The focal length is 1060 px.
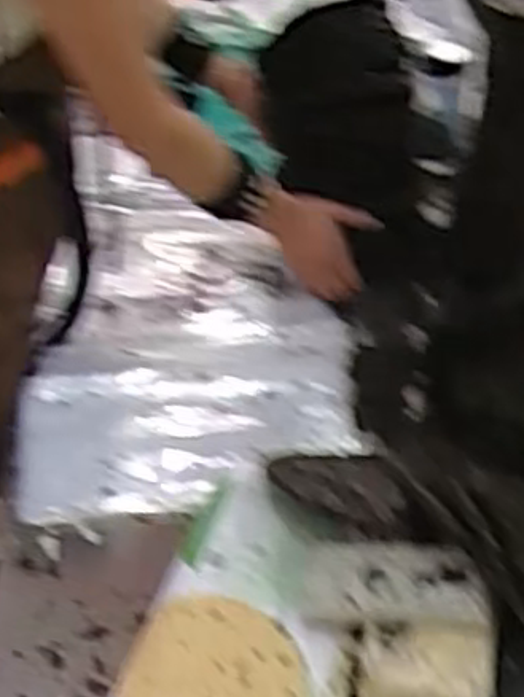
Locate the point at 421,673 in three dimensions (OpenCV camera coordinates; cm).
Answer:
(12.4, 25.4, 79.9)

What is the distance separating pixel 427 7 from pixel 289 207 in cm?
115.2

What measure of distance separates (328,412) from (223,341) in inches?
7.56

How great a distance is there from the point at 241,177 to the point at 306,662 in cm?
59.0

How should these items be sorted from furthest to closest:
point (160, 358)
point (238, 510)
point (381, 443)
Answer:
1. point (160, 358)
2. point (381, 443)
3. point (238, 510)

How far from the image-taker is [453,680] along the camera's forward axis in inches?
31.51

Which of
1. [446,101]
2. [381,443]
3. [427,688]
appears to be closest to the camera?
[427,688]

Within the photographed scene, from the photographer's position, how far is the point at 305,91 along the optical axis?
1.468 metres

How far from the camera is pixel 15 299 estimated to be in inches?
46.28

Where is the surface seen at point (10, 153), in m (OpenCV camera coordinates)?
(-0.252, -0.194, 1.107)

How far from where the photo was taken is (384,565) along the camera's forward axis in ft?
2.932

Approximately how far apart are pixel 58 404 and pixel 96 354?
0.086 metres

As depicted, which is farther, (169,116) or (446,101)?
(446,101)

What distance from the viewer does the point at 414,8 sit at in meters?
2.292

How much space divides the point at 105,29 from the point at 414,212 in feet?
1.960

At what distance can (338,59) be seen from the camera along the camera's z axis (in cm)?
142.6

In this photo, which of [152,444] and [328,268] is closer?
[152,444]

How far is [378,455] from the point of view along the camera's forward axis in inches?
42.90

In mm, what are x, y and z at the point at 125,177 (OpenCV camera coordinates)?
(-194, -242, 1557)

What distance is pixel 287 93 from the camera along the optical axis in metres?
1.480

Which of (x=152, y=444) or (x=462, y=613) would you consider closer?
(x=462, y=613)

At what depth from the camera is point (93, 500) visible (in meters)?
1.050

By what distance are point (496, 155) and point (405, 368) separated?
308mm
